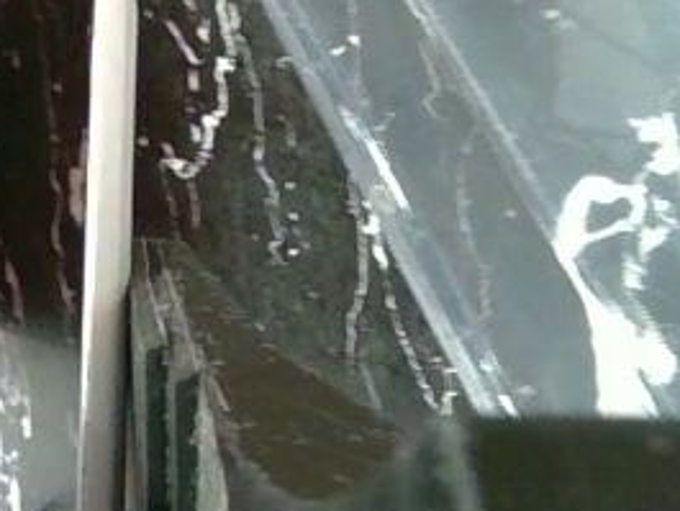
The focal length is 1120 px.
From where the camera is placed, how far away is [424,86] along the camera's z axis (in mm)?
228

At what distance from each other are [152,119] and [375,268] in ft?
0.327

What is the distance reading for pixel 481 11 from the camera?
21.2 centimetres

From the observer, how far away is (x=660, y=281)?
0.196 m

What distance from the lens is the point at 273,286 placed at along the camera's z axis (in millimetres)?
289

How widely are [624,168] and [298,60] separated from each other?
89 millimetres

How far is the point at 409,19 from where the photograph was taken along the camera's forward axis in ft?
0.746

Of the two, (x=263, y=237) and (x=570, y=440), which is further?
(x=263, y=237)

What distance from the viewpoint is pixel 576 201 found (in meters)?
0.206

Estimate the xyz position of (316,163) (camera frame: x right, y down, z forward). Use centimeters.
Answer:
(-0.6, -2.2, 26.3)

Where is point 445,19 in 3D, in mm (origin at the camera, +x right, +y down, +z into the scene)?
(20, -46, 220)

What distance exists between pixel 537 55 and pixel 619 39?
0.017 m

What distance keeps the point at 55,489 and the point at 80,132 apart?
0.163 meters

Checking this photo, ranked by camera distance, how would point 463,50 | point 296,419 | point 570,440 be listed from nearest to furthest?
point 570,440, point 296,419, point 463,50

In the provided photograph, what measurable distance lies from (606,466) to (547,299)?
0.177 metres

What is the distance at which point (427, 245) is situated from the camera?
0.782 ft

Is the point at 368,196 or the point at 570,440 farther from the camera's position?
the point at 368,196

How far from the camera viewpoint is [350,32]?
242 mm

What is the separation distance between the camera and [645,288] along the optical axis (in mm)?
199

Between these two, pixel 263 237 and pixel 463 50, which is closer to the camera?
pixel 463 50

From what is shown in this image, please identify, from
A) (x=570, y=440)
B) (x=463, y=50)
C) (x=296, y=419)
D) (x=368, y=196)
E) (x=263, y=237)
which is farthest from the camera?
(x=263, y=237)

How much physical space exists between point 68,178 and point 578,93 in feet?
0.734

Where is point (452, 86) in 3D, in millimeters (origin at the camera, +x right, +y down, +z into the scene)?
(21, -33, 222)
